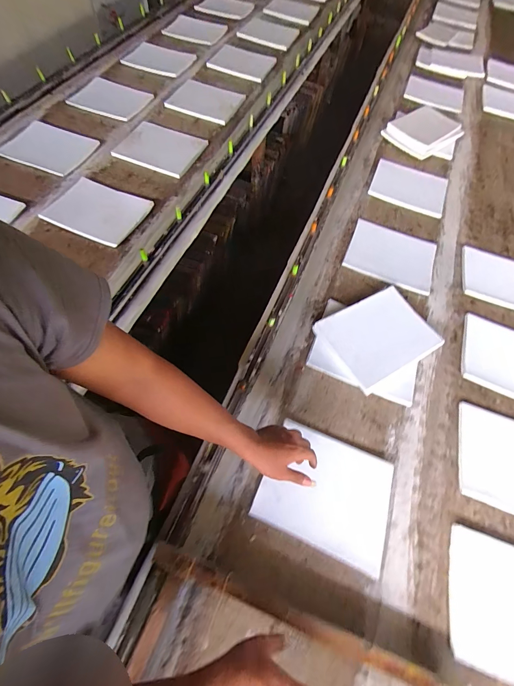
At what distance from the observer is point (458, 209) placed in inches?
42.39

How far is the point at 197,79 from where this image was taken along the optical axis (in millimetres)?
1245

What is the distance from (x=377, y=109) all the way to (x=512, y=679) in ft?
5.68

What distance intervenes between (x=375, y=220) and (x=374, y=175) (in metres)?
0.23

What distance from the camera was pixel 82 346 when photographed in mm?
325

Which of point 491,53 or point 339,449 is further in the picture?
point 491,53

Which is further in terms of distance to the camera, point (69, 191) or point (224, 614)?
point (69, 191)

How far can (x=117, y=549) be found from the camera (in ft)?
1.27

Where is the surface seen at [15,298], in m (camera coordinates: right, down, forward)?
(-0.197, -0.036, 0.248)

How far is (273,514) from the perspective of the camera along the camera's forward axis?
0.60m

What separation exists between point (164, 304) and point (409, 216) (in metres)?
0.94

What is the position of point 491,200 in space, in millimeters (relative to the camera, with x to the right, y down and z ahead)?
(844, -514, 1098)

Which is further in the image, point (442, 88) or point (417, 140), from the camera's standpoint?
point (442, 88)

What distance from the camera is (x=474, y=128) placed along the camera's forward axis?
1.25 m

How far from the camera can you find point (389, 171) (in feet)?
3.73

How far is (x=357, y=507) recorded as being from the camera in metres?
0.61

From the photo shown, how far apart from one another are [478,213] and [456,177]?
0.607ft

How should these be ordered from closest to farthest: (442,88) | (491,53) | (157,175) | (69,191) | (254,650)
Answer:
(254,650), (69,191), (157,175), (442,88), (491,53)

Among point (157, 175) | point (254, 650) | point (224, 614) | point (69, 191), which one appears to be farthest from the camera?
point (157, 175)

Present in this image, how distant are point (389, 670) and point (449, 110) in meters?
1.80

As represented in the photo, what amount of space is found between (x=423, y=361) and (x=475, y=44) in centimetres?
184.7

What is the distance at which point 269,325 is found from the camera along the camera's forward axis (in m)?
0.78

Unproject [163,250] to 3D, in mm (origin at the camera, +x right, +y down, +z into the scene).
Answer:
(-259, -256, 846)
